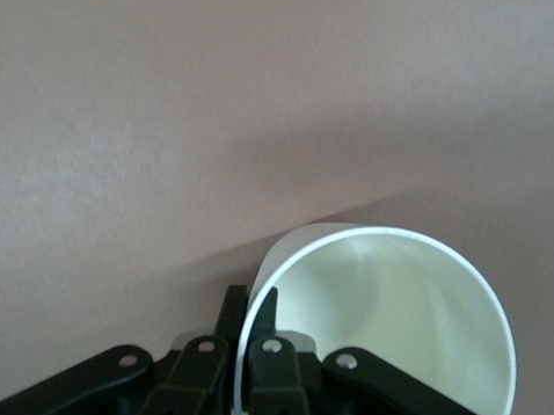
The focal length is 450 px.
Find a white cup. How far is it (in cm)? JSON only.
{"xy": [388, 292], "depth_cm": 19.2}
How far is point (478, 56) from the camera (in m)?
0.209
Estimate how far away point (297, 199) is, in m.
0.204
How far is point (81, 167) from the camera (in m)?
0.199
